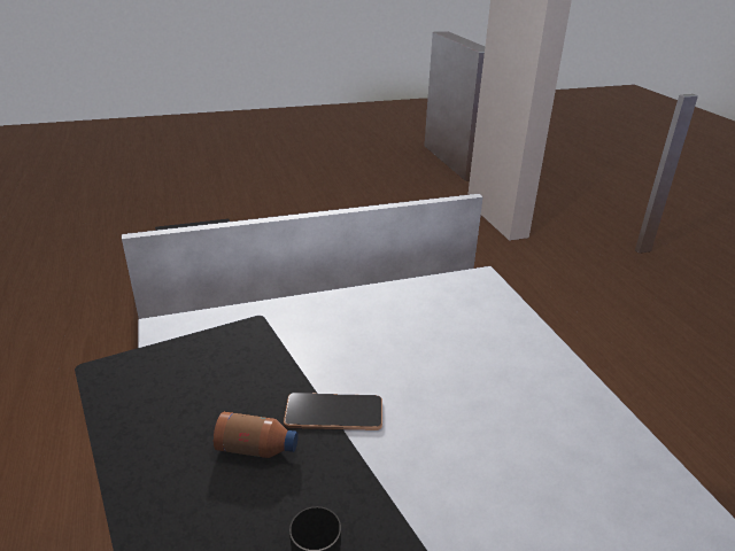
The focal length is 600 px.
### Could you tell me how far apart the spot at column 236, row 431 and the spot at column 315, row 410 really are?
Roughly 0.148 m.

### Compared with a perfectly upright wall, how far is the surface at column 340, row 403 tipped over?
Roughly 90 degrees.

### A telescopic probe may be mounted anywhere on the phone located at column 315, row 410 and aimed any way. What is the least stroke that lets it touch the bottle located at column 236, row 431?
Roughly 0.028 m.

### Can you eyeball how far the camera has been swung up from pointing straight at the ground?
Roughly 59 degrees.

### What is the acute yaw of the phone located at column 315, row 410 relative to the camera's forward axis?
Roughly 90 degrees.

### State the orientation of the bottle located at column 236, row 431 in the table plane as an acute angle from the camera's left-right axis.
Roughly 10 degrees.

